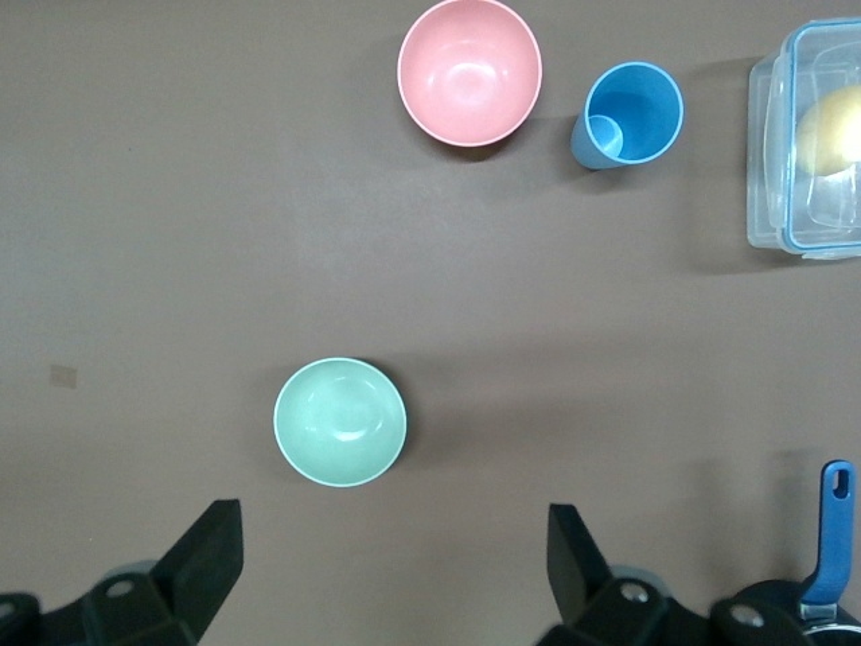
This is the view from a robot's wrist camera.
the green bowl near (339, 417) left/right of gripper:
Left.
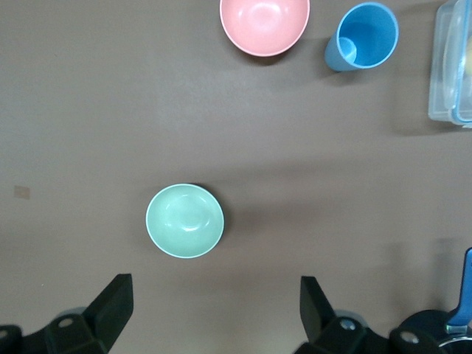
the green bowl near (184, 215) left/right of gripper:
Left.
